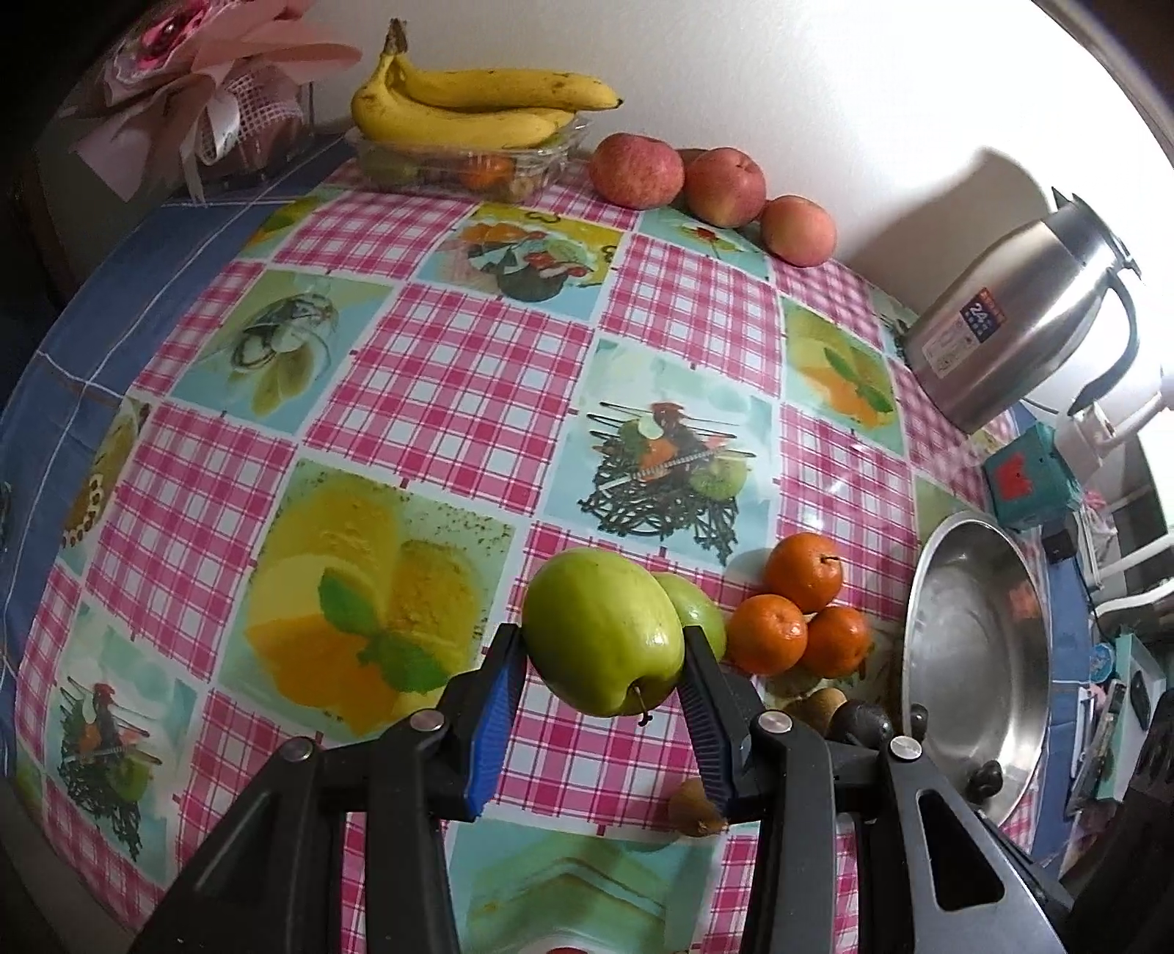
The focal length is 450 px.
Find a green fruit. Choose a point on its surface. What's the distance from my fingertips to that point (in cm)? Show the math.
Where the fingertips would meet: pixel (594, 634), depth ≈ 13.1 cm
Green fruit: pixel (601, 627), depth ≈ 9.7 cm
Ahead = object depth - fingertip depth = 9.7 - 13.1 = -3.4 cm
Right of the fingertips ≈ 0.2 cm
Down from the fingertips ≈ -1.0 cm
Distance = √(ahead² + right² + down²) = √((-3.4)² + 0.2² + (-1.0)²) = 3.5 cm
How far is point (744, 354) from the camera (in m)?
0.27
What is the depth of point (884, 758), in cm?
6.3
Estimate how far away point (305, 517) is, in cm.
17.8
